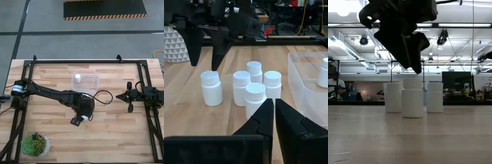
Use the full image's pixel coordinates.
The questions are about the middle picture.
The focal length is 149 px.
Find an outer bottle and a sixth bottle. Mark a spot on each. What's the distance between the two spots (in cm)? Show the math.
Outer bottle: pixel (211, 88), depth ≈ 30.4 cm
Sixth bottle: pixel (327, 72), depth ≈ 36.5 cm
Offset across the image ≈ 26.7 cm
Depth offset = 36.5 - 30.4 = 6.1 cm
Straight-line distance = sqrt(offset across the image^2 + depth offset^2) = sqrt(26.7^2 + 6.1^2) = 27.4 cm
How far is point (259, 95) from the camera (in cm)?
25.9
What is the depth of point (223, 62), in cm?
54.5
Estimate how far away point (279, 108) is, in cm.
8.8
